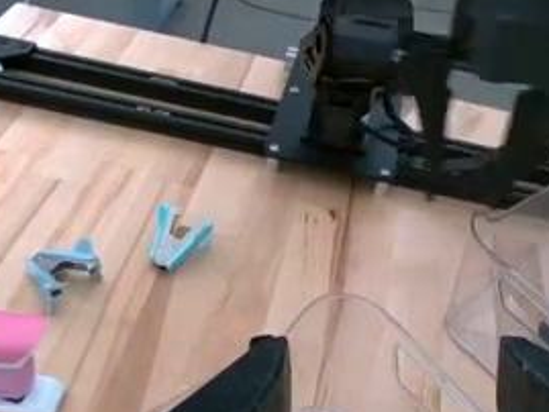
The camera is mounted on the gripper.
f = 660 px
How far off is pixel column 466, row 11 from whoever took this picture (centimetres)?
around 31.1 centimeters

Could you tell me how far apart pixel column 425, row 262 and pixel column 505, row 162 really are (centimetres)?
around 20.3 centimeters

What's the distance to pixel column 62, row 253 from the camera position (centimetres)?
around 50.7 centimeters

What distance separates pixel column 505, row 162 from the camera (centimetres)?
around 38.4 centimeters

